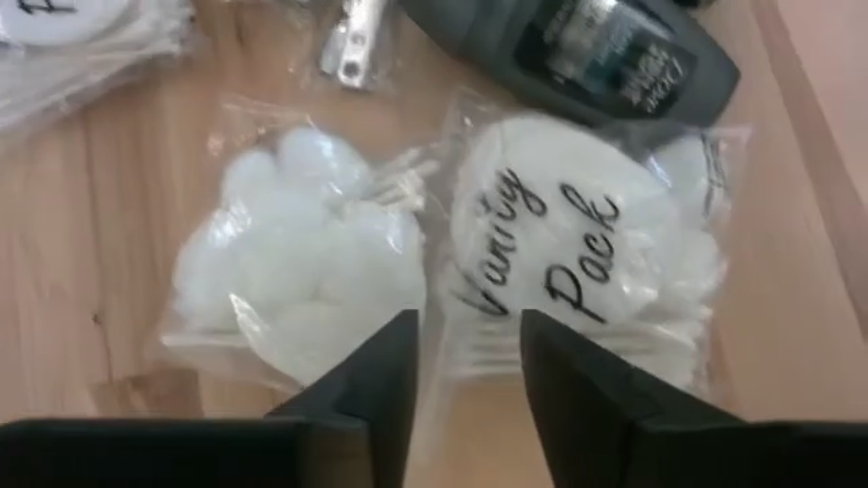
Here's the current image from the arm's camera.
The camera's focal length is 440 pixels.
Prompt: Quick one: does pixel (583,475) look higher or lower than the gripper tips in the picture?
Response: Pixel (583,475) is lower in the picture.

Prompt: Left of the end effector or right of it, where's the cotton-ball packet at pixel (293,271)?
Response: Left, that's it.

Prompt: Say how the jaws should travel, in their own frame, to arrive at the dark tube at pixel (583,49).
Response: Go 32 millimeters to the right, 66 millimeters up and 41 millimeters forward.

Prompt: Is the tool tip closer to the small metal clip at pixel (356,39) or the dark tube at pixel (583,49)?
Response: It's the dark tube that's closer.

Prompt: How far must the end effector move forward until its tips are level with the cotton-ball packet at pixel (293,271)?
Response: 16 millimeters or so.

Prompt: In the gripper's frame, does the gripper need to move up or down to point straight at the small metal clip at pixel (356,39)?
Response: Shift up.

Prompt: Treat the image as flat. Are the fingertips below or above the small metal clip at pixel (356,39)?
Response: The fingertips appear below the small metal clip at pixel (356,39) in the image.

